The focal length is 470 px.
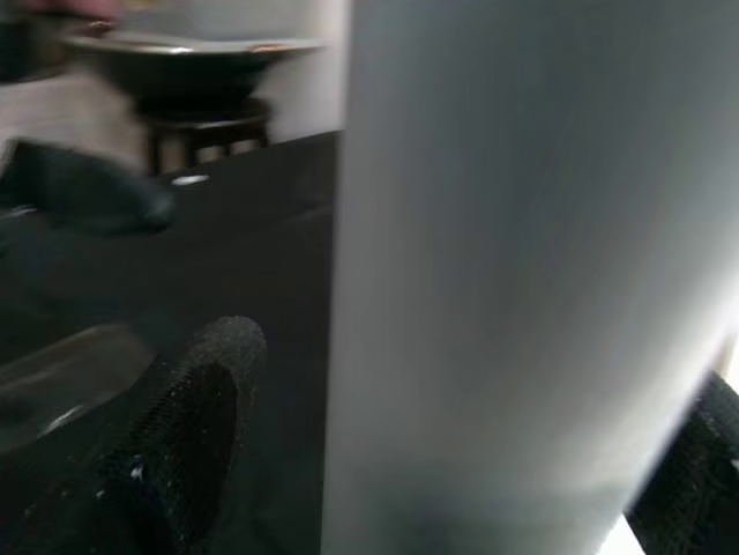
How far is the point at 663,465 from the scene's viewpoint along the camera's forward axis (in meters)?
0.066

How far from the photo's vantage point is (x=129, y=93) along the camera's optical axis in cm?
79.2

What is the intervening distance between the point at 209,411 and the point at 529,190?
57 mm

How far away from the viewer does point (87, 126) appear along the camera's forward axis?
2.681ft

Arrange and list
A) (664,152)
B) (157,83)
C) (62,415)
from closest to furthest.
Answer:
(664,152)
(62,415)
(157,83)

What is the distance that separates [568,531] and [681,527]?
14 millimetres

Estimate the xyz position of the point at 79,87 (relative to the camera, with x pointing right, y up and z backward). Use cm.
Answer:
(-50.0, 31.9, -79.9)

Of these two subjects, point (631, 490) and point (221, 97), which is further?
point (221, 97)

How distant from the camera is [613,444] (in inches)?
2.46

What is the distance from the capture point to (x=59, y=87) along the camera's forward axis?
796mm

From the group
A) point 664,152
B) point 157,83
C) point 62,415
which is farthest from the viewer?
point 157,83

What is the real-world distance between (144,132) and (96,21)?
0.765 feet

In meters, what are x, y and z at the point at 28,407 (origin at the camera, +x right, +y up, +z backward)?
(-0.162, -0.064, -0.221)

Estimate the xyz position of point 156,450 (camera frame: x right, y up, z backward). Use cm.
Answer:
(-2.8, -2.3, -6.1)

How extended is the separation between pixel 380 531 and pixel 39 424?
212 millimetres

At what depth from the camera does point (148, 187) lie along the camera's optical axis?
14.8cm

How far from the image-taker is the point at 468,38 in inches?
1.89

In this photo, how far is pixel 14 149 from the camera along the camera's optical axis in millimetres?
148

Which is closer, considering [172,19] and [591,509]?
[591,509]

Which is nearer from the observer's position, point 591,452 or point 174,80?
point 591,452

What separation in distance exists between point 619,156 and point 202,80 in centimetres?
87.4

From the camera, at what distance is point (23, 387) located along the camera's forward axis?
22.9cm
